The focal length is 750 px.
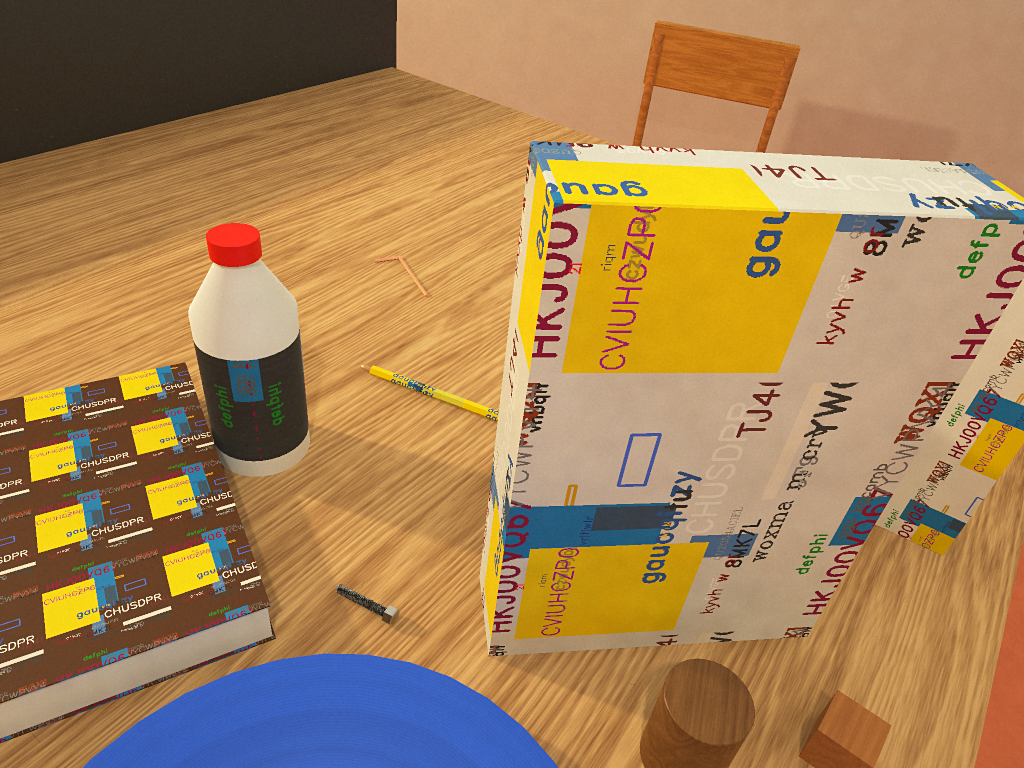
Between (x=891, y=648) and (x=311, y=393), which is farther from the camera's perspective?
(x=311, y=393)

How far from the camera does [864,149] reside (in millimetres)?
2768

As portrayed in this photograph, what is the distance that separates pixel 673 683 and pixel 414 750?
133 mm

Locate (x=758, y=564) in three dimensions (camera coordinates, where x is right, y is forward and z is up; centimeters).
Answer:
(13.4, 40.4, -9.8)

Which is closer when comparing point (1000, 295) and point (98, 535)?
point (1000, 295)

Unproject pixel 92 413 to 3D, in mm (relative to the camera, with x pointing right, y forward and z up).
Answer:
(-284, 505, -20)

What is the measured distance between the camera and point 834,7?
100.14 inches

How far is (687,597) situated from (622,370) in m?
0.174

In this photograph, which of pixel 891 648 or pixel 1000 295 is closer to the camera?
pixel 1000 295

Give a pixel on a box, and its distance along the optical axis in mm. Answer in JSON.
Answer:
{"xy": [722, 382], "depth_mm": 316}

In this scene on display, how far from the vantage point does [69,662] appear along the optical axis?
0.367 meters

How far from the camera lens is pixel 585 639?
0.429 m

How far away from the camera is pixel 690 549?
388mm

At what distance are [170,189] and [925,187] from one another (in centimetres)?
78.7

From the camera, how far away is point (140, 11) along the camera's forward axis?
2.961 ft

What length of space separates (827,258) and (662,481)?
0.126m

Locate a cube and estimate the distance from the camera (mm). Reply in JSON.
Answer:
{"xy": [845, 736], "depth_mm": 380}

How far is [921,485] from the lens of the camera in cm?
50.6

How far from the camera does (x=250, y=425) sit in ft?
1.601
